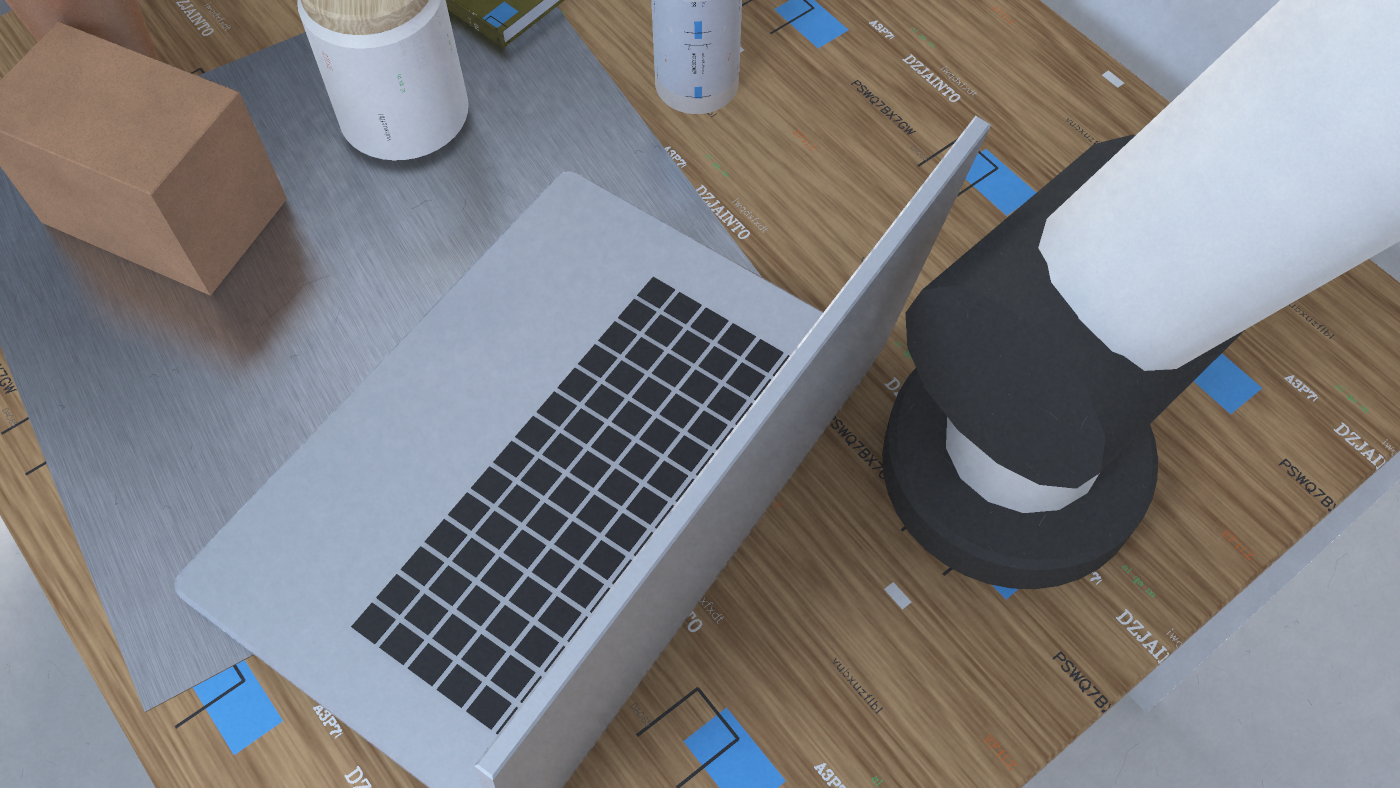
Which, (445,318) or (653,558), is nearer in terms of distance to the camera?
(653,558)

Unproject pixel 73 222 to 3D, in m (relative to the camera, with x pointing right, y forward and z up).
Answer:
(-0.375, 0.776, 0.103)

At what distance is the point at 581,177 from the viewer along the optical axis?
0.804 metres

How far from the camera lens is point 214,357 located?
0.754 m

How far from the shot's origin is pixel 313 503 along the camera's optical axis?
695 millimetres

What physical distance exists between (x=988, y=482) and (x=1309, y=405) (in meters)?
0.220

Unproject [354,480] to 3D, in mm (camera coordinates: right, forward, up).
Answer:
(-187, 702, -47)

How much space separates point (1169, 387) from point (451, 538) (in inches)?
14.39

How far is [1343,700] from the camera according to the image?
4.879 ft

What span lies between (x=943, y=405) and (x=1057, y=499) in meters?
0.098

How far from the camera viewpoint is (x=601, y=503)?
69.4 centimetres

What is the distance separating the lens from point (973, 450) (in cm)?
64.8

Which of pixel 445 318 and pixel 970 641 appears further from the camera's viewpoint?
pixel 445 318

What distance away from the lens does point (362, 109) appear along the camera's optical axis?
780mm

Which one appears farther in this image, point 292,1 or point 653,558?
point 292,1

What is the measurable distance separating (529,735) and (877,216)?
1.524 feet

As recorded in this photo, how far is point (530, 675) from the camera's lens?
647 mm
